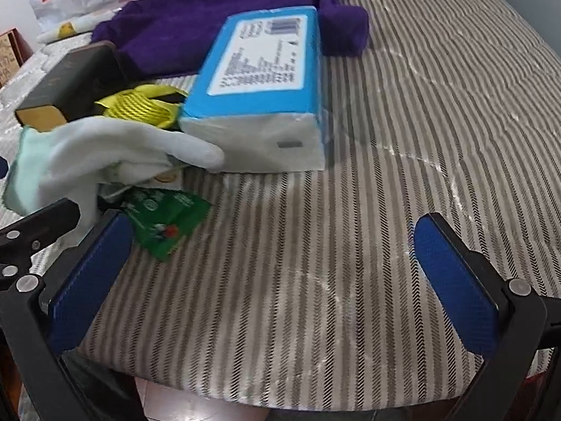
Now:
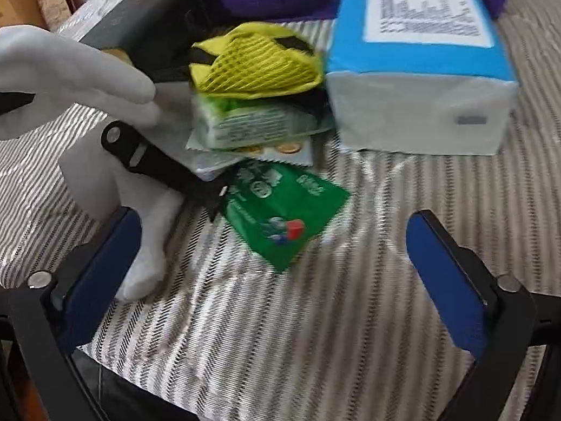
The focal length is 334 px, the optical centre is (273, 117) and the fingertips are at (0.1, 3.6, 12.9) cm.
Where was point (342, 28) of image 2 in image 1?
[196, 84]
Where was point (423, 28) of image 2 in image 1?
[253, 80]
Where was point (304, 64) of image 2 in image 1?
[165, 113]
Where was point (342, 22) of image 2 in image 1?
[198, 79]
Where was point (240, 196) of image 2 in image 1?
[135, 210]
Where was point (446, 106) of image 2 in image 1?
[266, 136]
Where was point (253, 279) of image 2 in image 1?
[143, 267]
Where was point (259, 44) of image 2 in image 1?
[135, 101]
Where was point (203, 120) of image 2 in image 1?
[104, 162]
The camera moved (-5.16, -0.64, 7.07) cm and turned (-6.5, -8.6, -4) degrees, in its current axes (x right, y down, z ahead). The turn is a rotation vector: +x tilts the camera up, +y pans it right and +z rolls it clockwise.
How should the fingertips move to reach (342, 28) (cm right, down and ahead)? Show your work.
In image 1: (196, 84)
Lens distortion: small
With the camera's turn undone = (196, 84) rotated by (6.5, 8.6, 4) degrees = (250, 43)
Disparity in x = 250 - 342 = -92 px
Pixels from centre = 250 - 273 = -23 px
Depth = (focal length × move right - pixels from centre × move ahead) / disparity = (334 × (-5.16) - (-23) × 7.07) / (-92) = (-1723.44 - (-162.61)) / (-92) = -1560.83 / (-92) = 17.0 cm
Right of the camera ≈ 3.6 cm
Down from the camera ≈ -4.7 cm
Offset = (right, down, depth) - fingertips = (3.6, -4.7, 17.0) - (0.1, 3.6, 12.9) = (3.5, -8.3, 4.1) cm
Is that point where the fingertips would close? no
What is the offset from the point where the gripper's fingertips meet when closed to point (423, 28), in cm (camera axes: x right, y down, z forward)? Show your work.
In image 1: (253, 80)
Lens distortion: too large to triangulate
Depth ≈ 14.8 cm
Right of the camera ≈ 7.3 cm
Down from the camera ≈ -4.4 cm
Offset = (right, down, depth) - fingertips = (7.3, -4.4, 14.8) - (0.1, 3.6, 12.9) = (7.2, -8.0, 1.9) cm
Is that point where the fingertips would close? no
